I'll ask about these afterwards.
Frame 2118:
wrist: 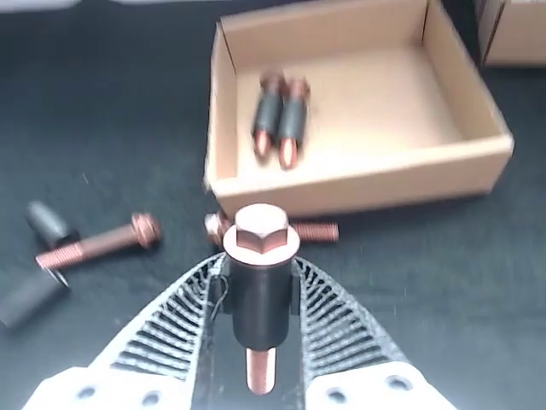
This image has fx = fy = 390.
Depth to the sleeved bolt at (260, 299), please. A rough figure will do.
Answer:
0.12 m
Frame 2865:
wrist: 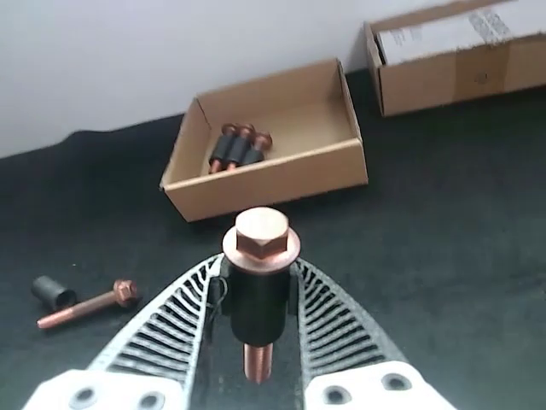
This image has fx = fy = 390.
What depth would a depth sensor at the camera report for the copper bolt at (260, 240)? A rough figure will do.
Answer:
0.11 m
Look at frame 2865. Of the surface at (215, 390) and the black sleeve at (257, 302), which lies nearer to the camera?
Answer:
the black sleeve at (257, 302)
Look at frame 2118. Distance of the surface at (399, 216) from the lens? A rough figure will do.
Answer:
0.23 m
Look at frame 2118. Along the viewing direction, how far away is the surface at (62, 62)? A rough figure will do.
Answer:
0.37 m
